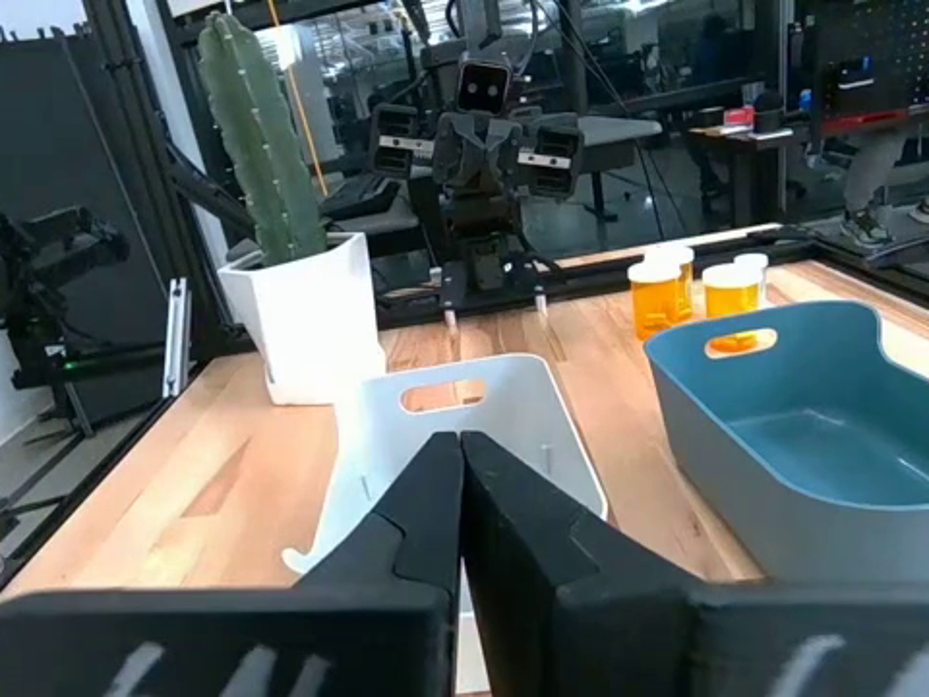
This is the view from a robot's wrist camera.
> Needed: the hand-frame displacement taking the fingertips to the teal bin at (846,461). Report lengths in metres.
0.246 to the right; 0.135 down; 0.227 forward
